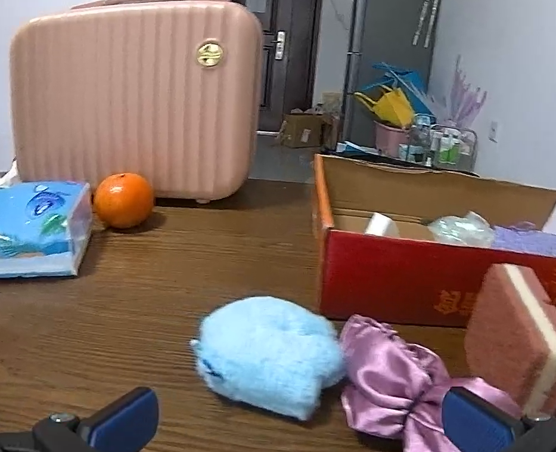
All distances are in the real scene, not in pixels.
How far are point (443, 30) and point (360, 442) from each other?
295.5cm

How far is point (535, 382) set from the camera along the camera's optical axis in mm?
193

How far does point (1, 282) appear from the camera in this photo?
342 millimetres

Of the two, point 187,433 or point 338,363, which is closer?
point 187,433

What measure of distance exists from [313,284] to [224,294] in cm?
7.7

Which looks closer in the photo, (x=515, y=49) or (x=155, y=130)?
(x=155, y=130)

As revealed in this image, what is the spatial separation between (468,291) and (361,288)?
0.082 meters

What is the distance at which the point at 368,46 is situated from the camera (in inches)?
112.06

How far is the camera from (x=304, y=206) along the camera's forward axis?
1.823 ft

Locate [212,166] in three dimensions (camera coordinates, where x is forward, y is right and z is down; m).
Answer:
(0.500, -0.074, -0.069)

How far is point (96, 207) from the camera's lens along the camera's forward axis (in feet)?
1.453

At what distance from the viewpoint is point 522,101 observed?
1.539 metres

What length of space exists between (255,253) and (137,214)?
0.133 m

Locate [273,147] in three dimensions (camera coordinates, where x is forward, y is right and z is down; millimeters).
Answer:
(4217, -43, -749)

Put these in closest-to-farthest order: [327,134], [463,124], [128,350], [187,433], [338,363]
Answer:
[187,433] → [338,363] → [128,350] → [463,124] → [327,134]

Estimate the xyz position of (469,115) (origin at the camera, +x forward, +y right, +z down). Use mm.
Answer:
(2120, 977, -594)

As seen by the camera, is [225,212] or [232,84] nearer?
[232,84]

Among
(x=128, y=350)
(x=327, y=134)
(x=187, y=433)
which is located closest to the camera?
(x=187, y=433)

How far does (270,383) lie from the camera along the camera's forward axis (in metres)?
0.222

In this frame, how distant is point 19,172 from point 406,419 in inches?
20.79

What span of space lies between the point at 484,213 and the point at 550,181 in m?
1.045

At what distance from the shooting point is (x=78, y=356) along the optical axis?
266mm

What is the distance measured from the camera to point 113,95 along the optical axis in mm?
471
